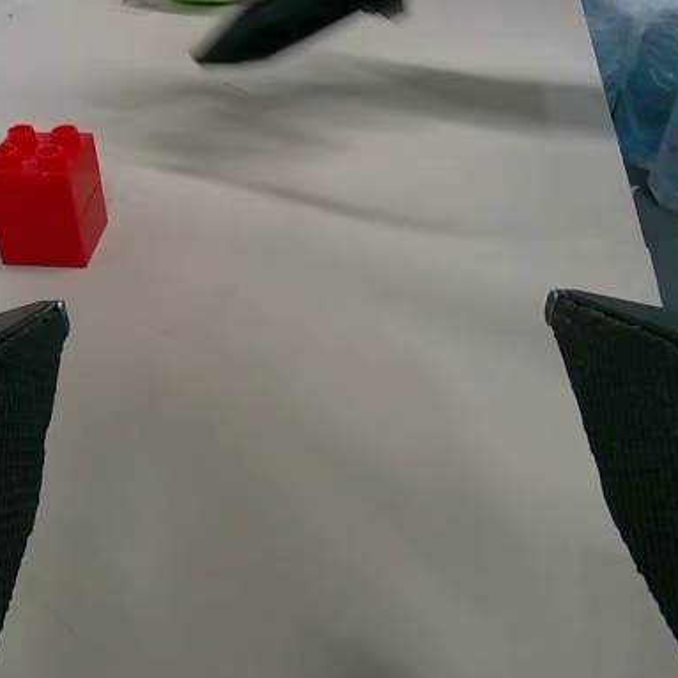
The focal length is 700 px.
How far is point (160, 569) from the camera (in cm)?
14.8
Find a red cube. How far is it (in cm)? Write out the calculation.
Position in the image: (45, 197)
Endpoints: (43, 131), (43, 266)
Span in the image = 266 − 131 = 135 px
Actual span ≈ 4.6 cm
Depth = focal length × actual span ÷ span in the image = 700 × 4.6 ÷ 135 = 23.9 cm
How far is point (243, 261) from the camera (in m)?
0.241
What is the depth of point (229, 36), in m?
0.275
